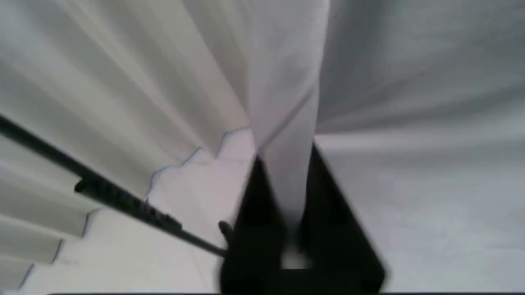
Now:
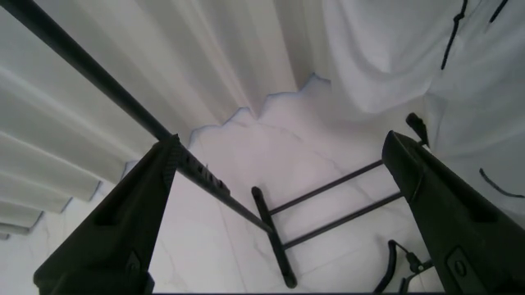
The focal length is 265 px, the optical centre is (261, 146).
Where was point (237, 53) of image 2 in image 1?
[183, 94]
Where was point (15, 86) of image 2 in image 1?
out of view
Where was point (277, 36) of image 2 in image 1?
[218, 74]
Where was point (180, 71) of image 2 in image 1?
[128, 119]
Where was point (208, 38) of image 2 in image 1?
[151, 84]
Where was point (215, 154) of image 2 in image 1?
[179, 196]
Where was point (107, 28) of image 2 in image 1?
[47, 88]
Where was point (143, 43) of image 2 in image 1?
[87, 97]
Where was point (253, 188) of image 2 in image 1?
[220, 222]
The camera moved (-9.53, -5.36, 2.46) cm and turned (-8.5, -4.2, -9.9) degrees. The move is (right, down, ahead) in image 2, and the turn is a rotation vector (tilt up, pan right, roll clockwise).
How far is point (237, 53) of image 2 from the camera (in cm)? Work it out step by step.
Match in image 1: (183, 94)
Lens distortion: small
Without the rotation = (183, 94) rotated by (8.5, 4.2, 9.9) degrees = (214, 42)
Parallax in x = 214 − 237 = -23 px
Pixels from centre = 214 − 261 = -47 px
Depth = (focal length × move right − pixels from centre × move ahead) / parallax = (265 × (-9.53) − (-47) × 2.46) / (-23) = (-2525.45 − (-115.62)) / (-23) = -2409.83 / (-23) = 104.8 cm
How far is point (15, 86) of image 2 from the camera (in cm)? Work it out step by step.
Match in image 1: out of view, so can't triangulate
Depth by eye ≈ 84.3 cm
